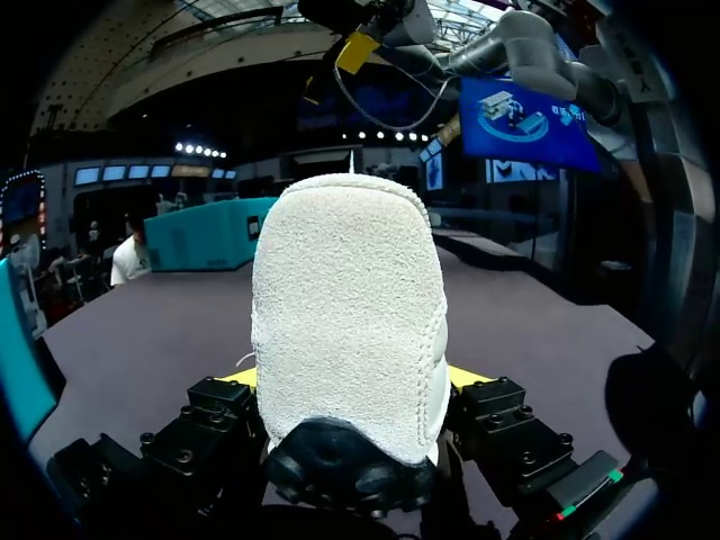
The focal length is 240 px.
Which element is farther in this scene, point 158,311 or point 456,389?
point 158,311

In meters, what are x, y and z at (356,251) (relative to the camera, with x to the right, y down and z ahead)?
(-0.001, -0.007, 0.069)

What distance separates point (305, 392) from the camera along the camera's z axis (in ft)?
0.21

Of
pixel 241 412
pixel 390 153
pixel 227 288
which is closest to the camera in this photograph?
pixel 241 412

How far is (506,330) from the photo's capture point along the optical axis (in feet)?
0.66

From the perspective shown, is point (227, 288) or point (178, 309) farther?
point (227, 288)

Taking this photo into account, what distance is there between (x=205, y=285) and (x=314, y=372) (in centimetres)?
38.9

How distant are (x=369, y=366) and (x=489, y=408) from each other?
4.4 cm

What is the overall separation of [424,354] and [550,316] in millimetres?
255

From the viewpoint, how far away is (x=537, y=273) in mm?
350

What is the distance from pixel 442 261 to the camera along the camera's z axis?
447 mm

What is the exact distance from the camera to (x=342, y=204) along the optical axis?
0.07 m

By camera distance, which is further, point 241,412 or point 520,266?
point 520,266

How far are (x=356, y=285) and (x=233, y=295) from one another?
0.31m

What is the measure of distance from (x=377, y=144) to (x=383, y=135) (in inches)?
9.80

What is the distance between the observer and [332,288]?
68 millimetres

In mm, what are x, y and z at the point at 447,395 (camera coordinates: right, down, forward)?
(31, 42, 72)

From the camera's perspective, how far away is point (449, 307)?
25.9 centimetres

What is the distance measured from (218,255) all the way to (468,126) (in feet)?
5.41

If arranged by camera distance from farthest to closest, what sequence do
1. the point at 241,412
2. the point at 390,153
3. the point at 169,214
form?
1. the point at 390,153
2. the point at 169,214
3. the point at 241,412

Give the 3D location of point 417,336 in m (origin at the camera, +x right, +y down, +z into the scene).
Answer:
(0.017, 0.018, 0.066)

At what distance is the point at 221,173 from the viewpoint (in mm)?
4454

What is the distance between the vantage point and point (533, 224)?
1.67m
